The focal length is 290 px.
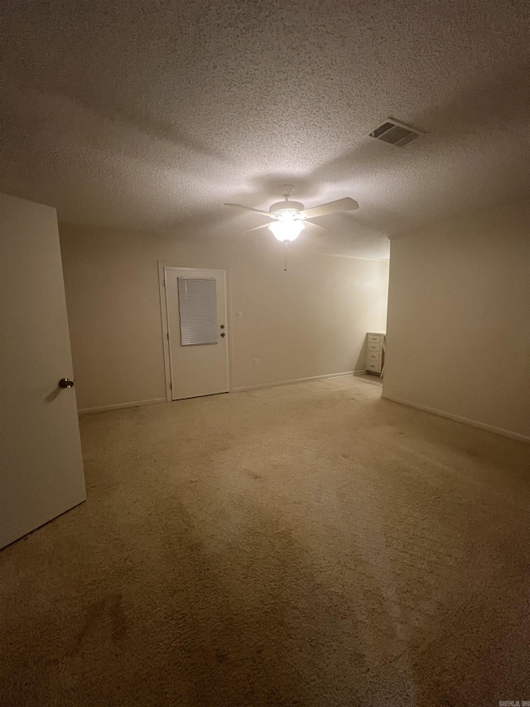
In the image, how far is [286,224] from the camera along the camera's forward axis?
250cm

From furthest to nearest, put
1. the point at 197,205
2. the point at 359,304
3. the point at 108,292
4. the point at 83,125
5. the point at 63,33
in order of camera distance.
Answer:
the point at 359,304
the point at 108,292
the point at 197,205
the point at 83,125
the point at 63,33

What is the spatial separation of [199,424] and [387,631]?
253 centimetres

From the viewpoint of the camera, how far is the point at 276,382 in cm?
498

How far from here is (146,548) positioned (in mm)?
1642

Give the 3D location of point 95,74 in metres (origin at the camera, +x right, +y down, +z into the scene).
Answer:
(-0.74, -1.21, 1.24)

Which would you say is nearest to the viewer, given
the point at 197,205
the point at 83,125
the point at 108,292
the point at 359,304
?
the point at 83,125

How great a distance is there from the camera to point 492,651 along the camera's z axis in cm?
114

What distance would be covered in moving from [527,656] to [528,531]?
2.81 ft

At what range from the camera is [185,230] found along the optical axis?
3.69 meters

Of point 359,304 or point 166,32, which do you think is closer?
point 166,32

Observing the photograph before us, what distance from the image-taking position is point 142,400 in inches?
159

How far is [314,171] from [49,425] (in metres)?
2.52

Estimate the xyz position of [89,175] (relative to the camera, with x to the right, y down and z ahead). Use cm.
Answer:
(-133, -134, 216)

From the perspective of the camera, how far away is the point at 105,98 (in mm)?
1384

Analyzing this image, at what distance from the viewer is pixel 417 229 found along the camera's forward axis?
3711mm

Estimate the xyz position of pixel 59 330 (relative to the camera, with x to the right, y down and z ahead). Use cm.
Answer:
(-130, -15, 181)

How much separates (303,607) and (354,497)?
0.90 meters

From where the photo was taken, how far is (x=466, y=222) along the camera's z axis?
3.23m

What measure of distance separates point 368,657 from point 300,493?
101 cm

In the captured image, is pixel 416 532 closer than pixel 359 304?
Yes

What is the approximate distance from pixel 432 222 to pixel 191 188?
284 centimetres

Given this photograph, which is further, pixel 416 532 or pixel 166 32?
pixel 416 532
